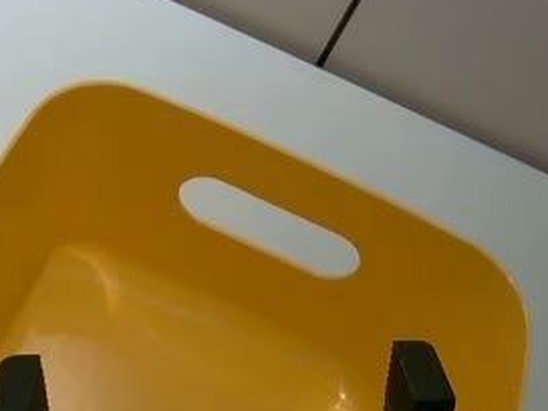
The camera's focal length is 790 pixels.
**How far does the camera sit from point column 381, row 335?**
35.9 centimeters

**Which is farther away in this picture, point column 381, row 101 or the large yellow bin at column 446, row 299?**
point column 381, row 101

**How far away does point column 140, row 142 sit from the point where this was shot?**
30.5 centimeters

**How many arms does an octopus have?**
An octopus has eight arms.

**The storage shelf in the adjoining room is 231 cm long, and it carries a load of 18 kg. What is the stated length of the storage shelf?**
The storage shelf is stated to be 231 cm long.

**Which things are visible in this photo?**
A yellow-orange plastic container with a handle slot, a pale surface beneath it, greyish panels with a dark gap, and two dark gripper fingertips are visible.

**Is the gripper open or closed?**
It is open.

**Point column 373, row 264 vs point column 160, row 53, which is nearer the lens?**
point column 373, row 264

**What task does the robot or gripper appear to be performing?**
Possibly reaching into a container

